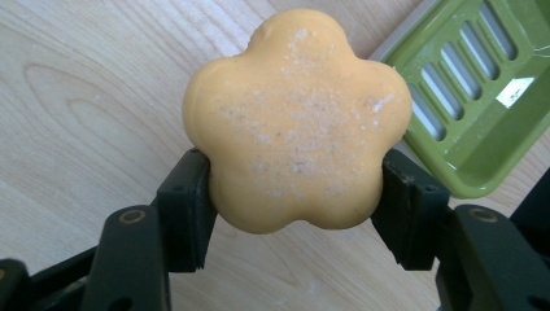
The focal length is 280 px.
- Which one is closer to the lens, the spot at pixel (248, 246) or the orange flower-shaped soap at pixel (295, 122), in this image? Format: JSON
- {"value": "orange flower-shaped soap at pixel (295, 122)"}
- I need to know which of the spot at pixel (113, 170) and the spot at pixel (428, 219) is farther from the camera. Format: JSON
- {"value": "spot at pixel (113, 170)"}
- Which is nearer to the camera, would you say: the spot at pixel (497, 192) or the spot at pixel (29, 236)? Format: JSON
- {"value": "spot at pixel (29, 236)"}
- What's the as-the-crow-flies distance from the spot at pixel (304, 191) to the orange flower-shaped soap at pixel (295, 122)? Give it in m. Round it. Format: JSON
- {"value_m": 0.02}
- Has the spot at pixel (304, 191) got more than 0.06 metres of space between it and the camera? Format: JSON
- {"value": true}
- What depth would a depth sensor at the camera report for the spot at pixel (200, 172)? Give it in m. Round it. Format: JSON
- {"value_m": 0.08}
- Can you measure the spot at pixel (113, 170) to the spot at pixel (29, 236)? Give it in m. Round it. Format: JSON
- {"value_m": 0.05}
